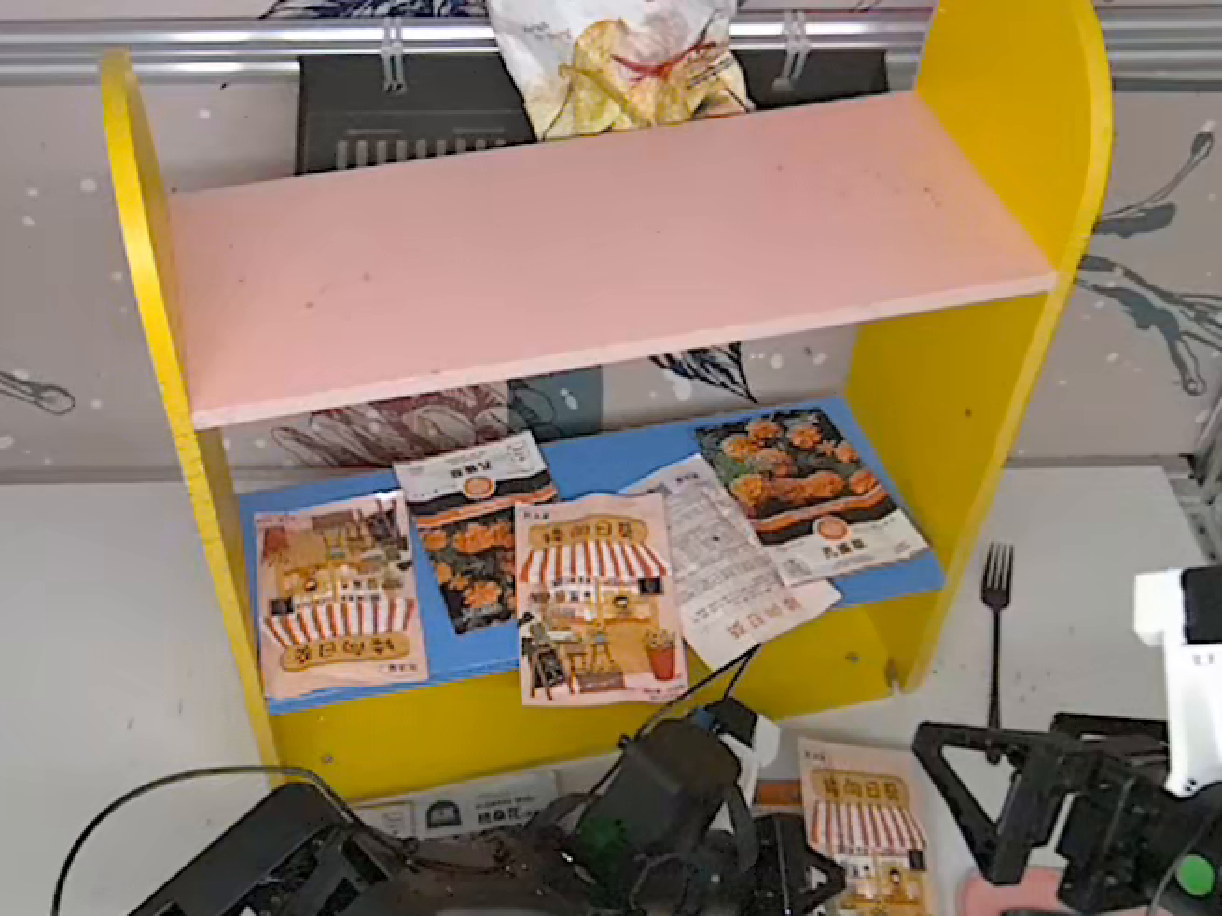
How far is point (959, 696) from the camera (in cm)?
108.0
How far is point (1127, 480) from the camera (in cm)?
123.0
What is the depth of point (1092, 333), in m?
1.20
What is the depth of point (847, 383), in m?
1.09
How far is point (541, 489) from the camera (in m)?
1.02
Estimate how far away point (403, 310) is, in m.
0.76
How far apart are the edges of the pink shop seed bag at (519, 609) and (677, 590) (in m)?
0.11
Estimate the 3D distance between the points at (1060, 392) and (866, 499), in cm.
35.0
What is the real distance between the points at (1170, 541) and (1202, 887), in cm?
76.3
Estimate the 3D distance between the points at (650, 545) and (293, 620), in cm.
25.9
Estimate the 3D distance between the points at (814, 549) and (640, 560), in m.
0.13
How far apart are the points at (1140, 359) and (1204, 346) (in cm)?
5.8
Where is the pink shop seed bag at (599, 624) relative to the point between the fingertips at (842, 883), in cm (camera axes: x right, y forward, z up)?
-16.1, 3.1, 17.3
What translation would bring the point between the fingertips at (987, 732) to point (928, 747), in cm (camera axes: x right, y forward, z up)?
-3.9, -3.5, -0.3
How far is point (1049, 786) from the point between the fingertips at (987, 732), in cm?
10.4
